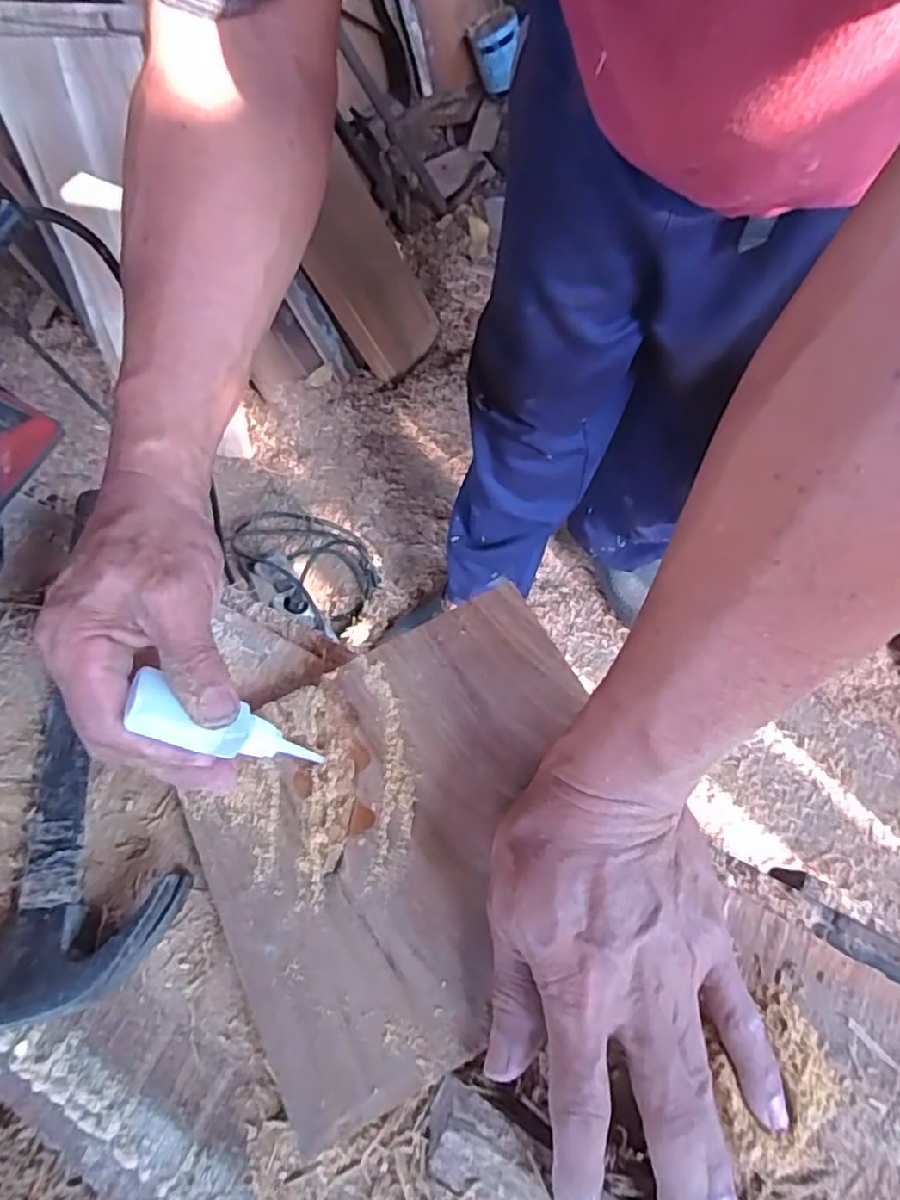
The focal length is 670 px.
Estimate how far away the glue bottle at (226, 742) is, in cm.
29.5
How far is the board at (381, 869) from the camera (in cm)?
31.3
